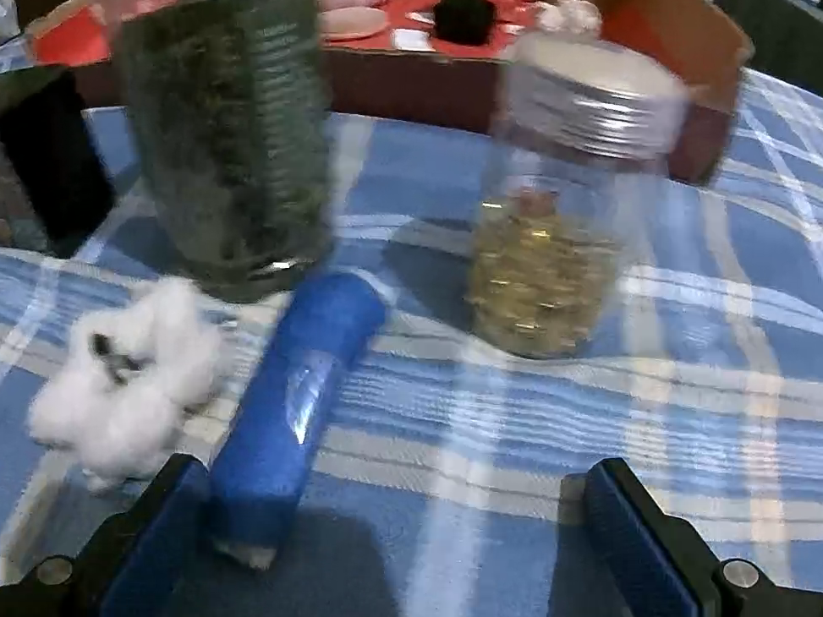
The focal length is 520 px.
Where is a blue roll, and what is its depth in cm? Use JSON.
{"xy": [260, 470], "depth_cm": 10.7}
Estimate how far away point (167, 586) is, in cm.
8.1
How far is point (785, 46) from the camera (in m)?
0.631
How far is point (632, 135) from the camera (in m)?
0.090
